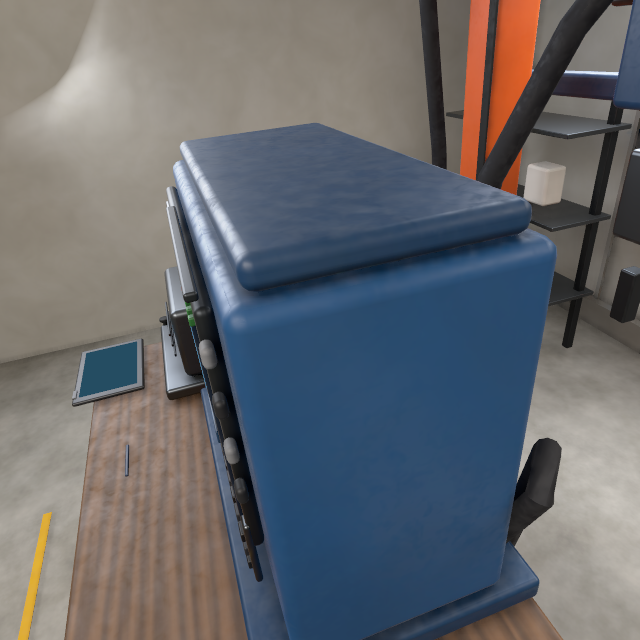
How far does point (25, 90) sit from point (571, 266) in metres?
3.907

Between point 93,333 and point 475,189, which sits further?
point 93,333

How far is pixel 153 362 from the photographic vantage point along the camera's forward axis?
77.98 inches

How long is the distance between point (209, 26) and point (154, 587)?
3242 mm

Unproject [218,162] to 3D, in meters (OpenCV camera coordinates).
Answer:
(-0.208, -0.323, 0.986)

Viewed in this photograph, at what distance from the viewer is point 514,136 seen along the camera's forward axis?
1.796 metres

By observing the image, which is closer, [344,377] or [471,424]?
[344,377]

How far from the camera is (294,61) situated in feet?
11.083

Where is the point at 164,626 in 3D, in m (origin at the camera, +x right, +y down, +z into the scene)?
(-0.345, 0.679, 1.064)

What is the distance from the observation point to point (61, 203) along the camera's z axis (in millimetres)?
3320

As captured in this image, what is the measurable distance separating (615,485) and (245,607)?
2.009m

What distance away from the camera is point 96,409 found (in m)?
1.746

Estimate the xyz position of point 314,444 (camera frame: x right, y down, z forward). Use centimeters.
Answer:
(-0.7, 16.8, 64.9)

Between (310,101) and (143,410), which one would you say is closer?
(143,410)

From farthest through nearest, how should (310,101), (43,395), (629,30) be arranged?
1. (310,101)
2. (43,395)
3. (629,30)

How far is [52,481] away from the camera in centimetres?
260.1

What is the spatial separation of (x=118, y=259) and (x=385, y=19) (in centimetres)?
262.0

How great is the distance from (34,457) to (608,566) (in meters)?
2.945

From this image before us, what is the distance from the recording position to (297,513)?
0.703 m

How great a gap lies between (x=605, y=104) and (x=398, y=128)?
56.60 inches

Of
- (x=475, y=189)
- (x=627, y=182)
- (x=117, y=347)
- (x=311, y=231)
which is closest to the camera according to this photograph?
(x=311, y=231)

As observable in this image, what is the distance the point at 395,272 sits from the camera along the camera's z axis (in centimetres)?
58.7

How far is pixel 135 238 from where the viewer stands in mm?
3585
